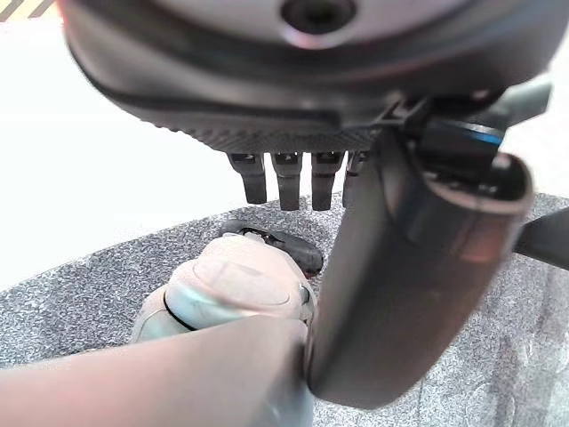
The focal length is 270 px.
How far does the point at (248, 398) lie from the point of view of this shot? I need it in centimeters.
Estimated at 7.5 cm.
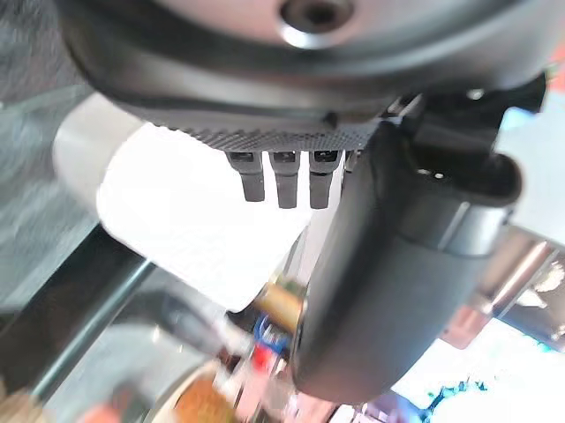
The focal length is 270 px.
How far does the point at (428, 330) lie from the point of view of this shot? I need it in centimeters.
Estimated at 7.1 cm.
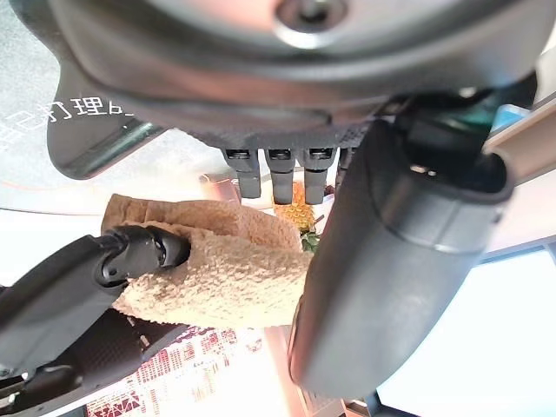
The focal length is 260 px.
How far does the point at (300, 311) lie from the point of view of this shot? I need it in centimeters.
Estimated at 9.4 cm.
